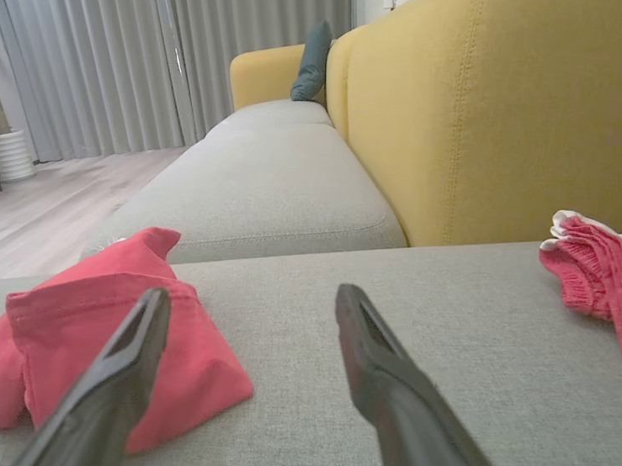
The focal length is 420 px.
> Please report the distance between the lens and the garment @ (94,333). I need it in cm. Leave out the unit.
20.3
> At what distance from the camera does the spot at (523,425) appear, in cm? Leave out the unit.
23.2
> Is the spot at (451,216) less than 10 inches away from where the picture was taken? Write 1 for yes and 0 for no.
0
